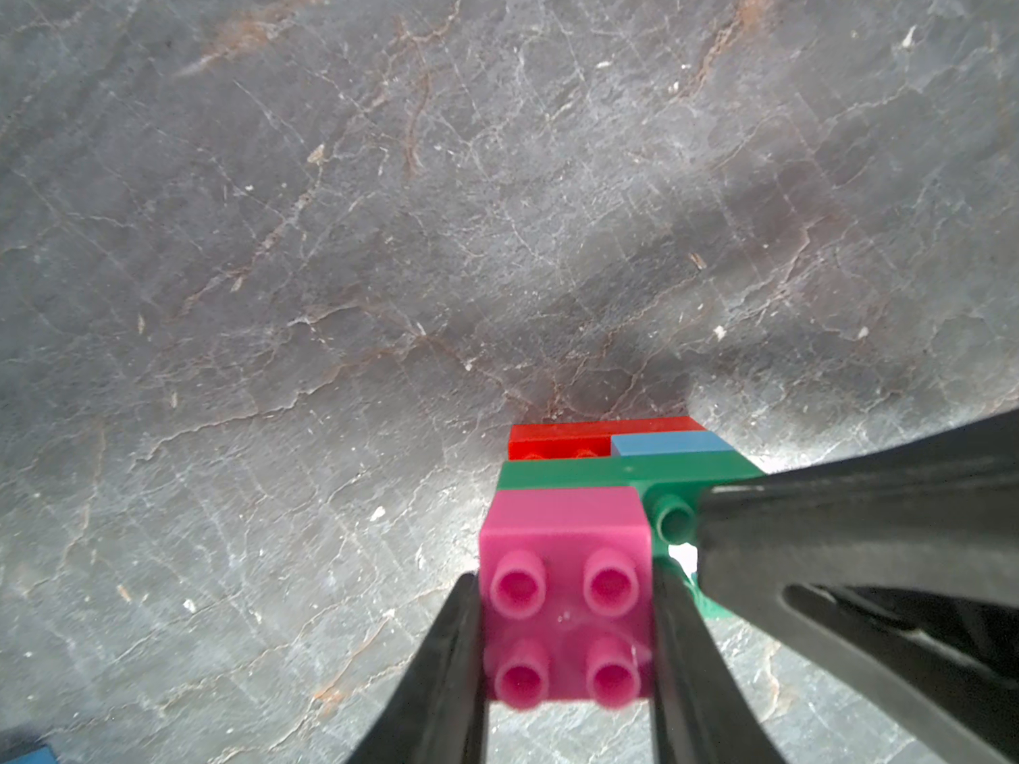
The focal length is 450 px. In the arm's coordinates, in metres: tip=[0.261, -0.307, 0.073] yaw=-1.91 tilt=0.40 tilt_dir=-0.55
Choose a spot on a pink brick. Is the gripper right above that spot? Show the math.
Pink brick: pixel (564, 539)
Going straight down, the gripper lands at: (562, 607)
Offset right in the image ≈ -0.001 m
Offset up in the image ≈ 0.020 m
Image right, in the arm's axes = (cos(yaw), sin(yaw)) = (cos(-1.91), sin(-1.91)) = (-0.333, -0.943)
Image up, in the arm's axes = (-sin(yaw), cos(yaw)) = (0.943, -0.333)
Move = offset right × image right + offset up × image up = -0.001 × (-0.333, -0.943) + 0.020 × (0.943, -0.333) = (0.019, -0.006) m
Goal = tip + move = (0.261, -0.307) + (0.019, -0.006) = (0.280, -0.313) m
Length of the move = √(0.019² + (-0.006)²) = 0.01992 m
Lined up (within 0.02 m)? 0.01992 < 0.02, so yes
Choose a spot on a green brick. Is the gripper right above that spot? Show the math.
Green brick: pixel (624, 472)
Going straight down, the gripper lands at: (562, 607)
Offset right in the image ≈ 0.017 m
Offset up in the image ≈ 0.022 m
Image right, in the arm's axes = (cos(yaw), sin(yaw)) = (cos(-1.91), sin(-1.91)) = (-0.333, -0.943)
Image up, in the arm's axes = (-sin(yaw), cos(yaw)) = (0.943, -0.333)
Move = offset right × image right + offset up × image up = 0.017 × (-0.333, -0.943) + 0.022 × (0.943, -0.333) = (0.015, -0.023) m
Goal = tip + move = (0.261, -0.307) + (0.015, -0.023) = (0.276, -0.330) m
Length of the move = √(0.015² + (-0.023)²) = 0.027 m
Lined up (within 0.02 m)? 0.027 ≥ 0.02, so no
